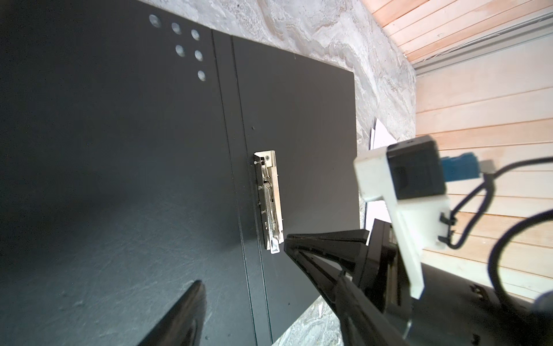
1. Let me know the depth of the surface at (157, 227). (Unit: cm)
14.2
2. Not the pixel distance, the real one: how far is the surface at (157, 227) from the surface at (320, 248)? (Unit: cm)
13.2
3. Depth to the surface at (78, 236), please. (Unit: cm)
11.4
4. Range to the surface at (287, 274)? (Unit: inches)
9.2
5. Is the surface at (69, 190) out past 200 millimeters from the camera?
No.
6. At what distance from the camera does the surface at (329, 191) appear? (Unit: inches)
11.6
